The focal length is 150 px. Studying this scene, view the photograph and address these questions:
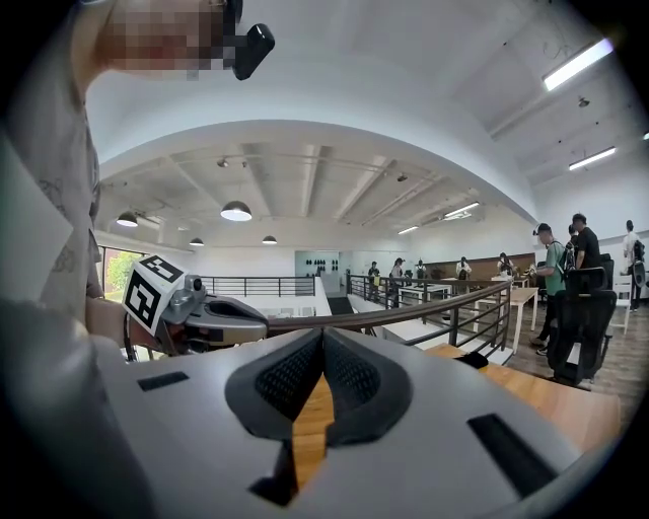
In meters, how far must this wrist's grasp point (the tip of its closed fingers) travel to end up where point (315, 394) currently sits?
0.597

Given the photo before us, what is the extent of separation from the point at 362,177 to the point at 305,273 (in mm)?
3728

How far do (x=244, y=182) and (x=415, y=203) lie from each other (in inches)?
197.83

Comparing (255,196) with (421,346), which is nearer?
(421,346)

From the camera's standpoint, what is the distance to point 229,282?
5.452m

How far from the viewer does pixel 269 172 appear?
343.8 cm

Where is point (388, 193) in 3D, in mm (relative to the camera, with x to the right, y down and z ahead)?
(1818, -1828, 4040)

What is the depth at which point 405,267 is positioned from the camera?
18.836 feet

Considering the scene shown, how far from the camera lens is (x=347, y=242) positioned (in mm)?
5983

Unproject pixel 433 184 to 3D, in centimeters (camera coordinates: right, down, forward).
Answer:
(270.5, -179.7, 316.9)

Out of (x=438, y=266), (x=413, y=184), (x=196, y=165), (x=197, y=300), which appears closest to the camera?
(x=197, y=300)

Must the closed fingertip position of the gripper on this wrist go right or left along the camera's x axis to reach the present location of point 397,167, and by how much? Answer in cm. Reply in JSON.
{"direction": "right", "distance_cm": 156.7}

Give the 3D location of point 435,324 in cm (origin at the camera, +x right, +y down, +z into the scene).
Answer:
(202.2, 126.5, 232.4)

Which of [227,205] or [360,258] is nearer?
[227,205]

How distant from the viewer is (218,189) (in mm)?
3600

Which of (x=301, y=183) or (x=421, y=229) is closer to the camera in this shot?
(x=301, y=183)

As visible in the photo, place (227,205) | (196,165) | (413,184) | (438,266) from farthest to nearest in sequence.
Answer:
(438,266)
(413,184)
(196,165)
(227,205)

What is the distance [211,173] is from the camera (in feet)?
9.612

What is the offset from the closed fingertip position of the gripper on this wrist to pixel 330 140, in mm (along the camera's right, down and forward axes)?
(37, -865, 812)

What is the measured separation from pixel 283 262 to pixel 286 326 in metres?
5.268

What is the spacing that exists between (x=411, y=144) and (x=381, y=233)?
17.848 feet

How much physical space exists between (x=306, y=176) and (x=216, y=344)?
422.1cm

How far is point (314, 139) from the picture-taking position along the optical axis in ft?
2.968

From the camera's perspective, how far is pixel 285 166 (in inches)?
128.08

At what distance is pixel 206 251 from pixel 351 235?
5.877 metres

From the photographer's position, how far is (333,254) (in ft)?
18.949

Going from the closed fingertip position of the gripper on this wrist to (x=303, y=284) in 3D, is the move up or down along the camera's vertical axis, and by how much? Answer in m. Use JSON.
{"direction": "down", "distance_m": 1.073}
